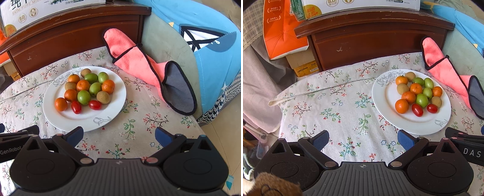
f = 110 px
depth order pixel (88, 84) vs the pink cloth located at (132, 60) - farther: The pink cloth located at (132, 60)
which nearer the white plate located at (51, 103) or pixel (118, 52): The white plate located at (51, 103)
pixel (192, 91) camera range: 22.0 centimetres
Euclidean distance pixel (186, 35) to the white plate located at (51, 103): 34.5 centimetres
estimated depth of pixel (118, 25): 28.6 centimetres
